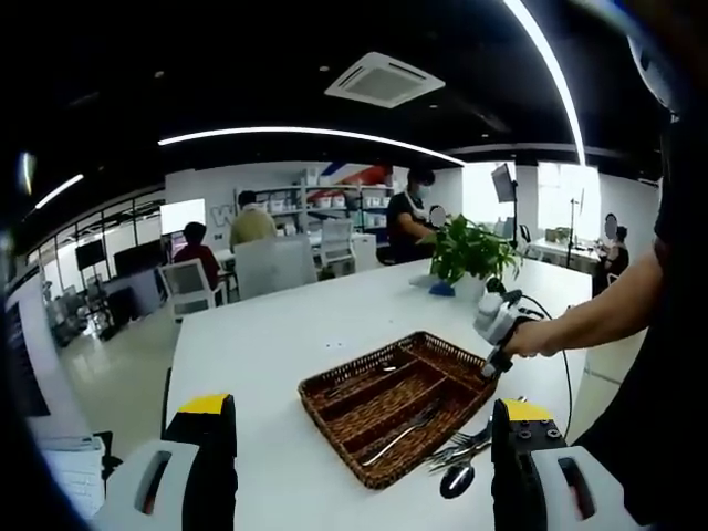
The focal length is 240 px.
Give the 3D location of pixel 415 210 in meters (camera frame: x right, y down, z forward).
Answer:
(0.365, -0.562, 1.653)

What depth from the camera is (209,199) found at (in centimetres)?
372.0

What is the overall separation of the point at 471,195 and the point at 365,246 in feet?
12.134

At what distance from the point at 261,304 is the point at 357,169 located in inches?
201.34

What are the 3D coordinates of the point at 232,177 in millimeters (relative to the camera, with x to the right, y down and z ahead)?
(-2770, -2250, 3874)

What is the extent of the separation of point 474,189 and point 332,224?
408.7cm

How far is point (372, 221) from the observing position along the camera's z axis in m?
4.902

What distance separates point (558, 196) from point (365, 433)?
223.00 inches

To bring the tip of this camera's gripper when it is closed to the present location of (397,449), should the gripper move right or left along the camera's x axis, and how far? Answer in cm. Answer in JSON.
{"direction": "right", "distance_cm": 5.4}

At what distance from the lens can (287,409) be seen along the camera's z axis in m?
0.405

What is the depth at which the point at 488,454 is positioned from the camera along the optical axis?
10.84 inches

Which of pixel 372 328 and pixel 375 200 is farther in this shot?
pixel 375 200

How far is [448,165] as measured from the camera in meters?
5.399

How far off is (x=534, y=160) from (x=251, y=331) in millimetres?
5876

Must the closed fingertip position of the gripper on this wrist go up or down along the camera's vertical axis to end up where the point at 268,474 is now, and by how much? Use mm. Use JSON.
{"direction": "down", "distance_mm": 243}

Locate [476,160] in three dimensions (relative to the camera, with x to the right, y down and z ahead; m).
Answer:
(2.763, -3.151, 4.790)

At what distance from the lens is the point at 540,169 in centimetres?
368.4

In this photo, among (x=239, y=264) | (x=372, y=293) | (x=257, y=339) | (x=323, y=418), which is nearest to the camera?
(x=323, y=418)

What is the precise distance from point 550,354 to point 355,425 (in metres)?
0.365

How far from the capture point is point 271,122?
278.7 centimetres

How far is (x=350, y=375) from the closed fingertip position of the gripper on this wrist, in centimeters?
39.3

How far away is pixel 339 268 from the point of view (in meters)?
3.115

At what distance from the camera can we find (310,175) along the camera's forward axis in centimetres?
450.9

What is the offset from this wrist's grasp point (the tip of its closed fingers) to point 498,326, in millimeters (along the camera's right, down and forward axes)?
(229, 20, 226)

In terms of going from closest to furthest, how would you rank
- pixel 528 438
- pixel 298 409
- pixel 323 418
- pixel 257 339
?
pixel 528 438, pixel 323 418, pixel 298 409, pixel 257 339

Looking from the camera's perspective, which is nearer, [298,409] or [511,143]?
[298,409]

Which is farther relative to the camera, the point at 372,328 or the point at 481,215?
the point at 481,215
